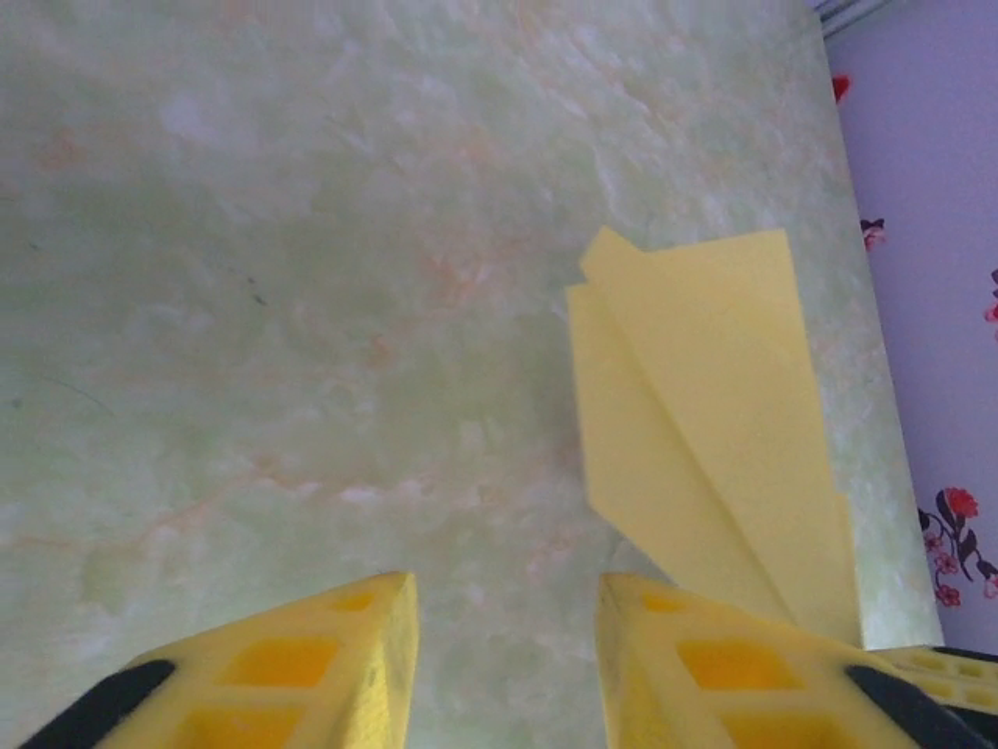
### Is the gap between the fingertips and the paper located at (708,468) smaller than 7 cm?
No

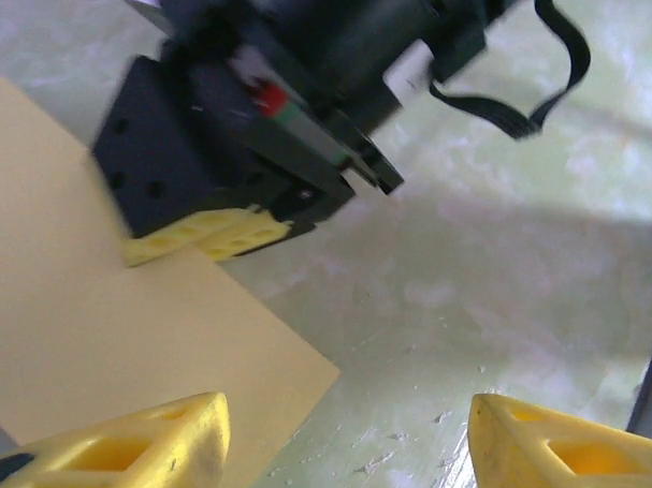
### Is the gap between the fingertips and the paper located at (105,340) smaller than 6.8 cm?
No

